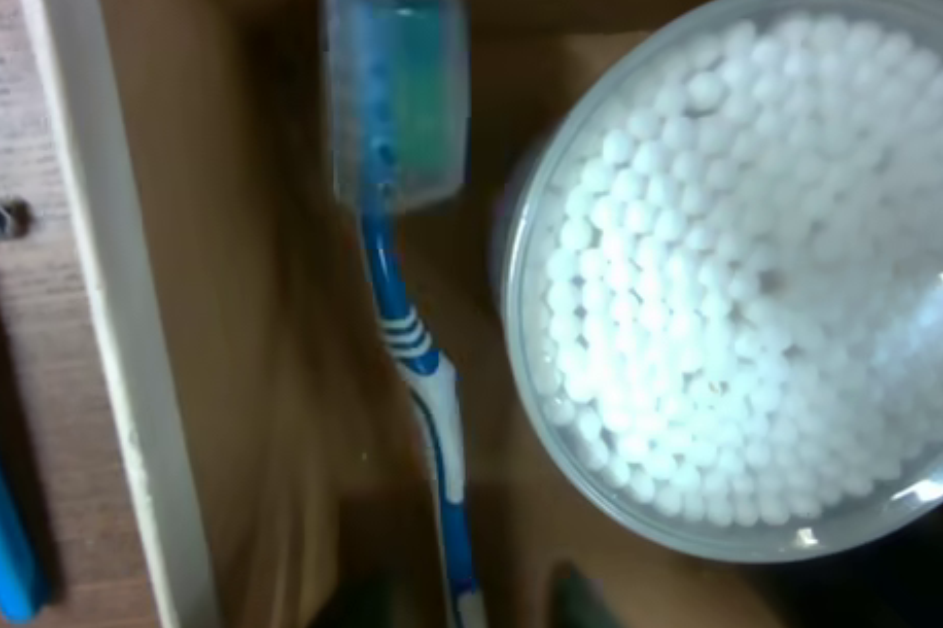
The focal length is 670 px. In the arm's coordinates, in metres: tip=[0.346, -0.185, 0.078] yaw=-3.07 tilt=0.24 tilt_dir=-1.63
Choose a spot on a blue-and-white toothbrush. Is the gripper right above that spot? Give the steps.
Blue-and-white toothbrush: at (396, 29)
Going straight down, the gripper lands at: (459, 412)
Offset right in the picture ≈ -0.012 m
Offset up in the picture ≈ 0.082 m
Picture right, in the arm's axes = (cos(yaw), sin(yaw)) = (cos(-3.07), sin(-3.07)) = (-0.997, -0.072)
Picture up, in the arm's axes = (-sin(yaw), cos(yaw)) = (0.072, -0.997)
Move = offset right · picture right + offset up · picture up = -0.012 · (-0.997, -0.072) + 0.082 · (0.072, -0.997) = (0.018, -0.081) m
New position = tip + move = (0.346, -0.185) + (0.018, -0.081) = (0.364, -0.266) m
Length of the move = √(0.018² + (-0.081)²) = 0.083 m
Lined up (within 0.02 m)? 0.083 ≥ 0.02, so no
